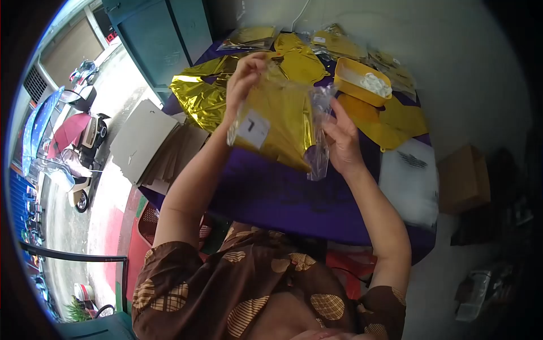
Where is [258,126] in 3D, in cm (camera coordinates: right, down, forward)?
(-2.2, -5.8, 23.0)

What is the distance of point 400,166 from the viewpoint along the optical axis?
370mm

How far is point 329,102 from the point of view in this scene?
0.310m

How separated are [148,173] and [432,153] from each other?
800 mm

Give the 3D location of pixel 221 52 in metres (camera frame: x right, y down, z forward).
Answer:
(-0.212, -0.465, 0.559)

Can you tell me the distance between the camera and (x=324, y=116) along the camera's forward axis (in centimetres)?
30.8

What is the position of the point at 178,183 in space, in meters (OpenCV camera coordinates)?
(-0.168, 0.026, 0.272)

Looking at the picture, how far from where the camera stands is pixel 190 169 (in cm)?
28.1

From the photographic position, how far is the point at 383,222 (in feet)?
0.878

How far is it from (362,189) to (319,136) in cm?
12.9

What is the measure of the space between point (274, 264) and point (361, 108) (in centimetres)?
47.1

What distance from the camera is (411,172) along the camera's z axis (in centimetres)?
36.1

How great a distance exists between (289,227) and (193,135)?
32.1cm

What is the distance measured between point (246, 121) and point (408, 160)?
0.441 meters

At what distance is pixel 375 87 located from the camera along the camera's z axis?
416 millimetres

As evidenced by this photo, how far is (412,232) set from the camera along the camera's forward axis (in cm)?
32.0

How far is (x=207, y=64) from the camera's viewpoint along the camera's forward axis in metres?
0.532
